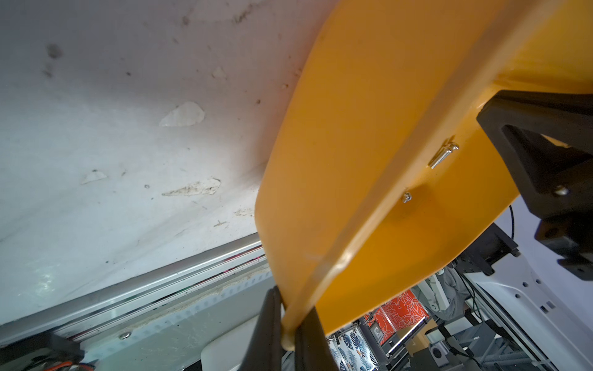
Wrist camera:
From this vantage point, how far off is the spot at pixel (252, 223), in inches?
7.2 in.
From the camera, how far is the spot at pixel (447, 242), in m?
0.204 m.
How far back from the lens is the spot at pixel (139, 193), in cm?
10.6 cm.
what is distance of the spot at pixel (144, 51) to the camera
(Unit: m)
0.068 m.
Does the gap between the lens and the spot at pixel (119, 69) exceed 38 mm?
Yes.
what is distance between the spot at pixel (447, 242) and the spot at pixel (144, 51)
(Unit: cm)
26.1 cm.
